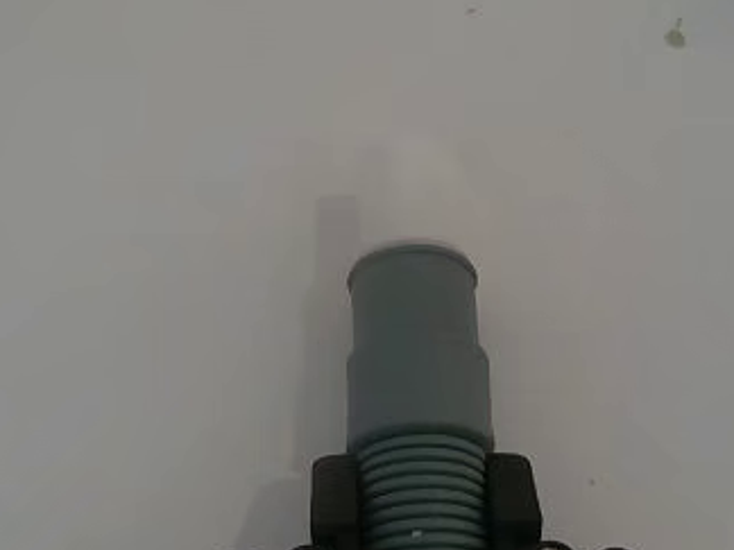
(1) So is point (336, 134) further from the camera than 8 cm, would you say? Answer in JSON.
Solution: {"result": true}
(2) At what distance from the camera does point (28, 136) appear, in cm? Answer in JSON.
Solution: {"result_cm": 18.6}
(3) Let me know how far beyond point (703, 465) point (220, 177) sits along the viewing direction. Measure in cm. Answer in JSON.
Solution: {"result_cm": 3.5}
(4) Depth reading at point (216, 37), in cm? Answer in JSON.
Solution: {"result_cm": 20.3}
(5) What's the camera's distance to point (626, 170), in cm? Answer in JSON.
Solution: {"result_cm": 18.0}
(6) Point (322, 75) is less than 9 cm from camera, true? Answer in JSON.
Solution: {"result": false}
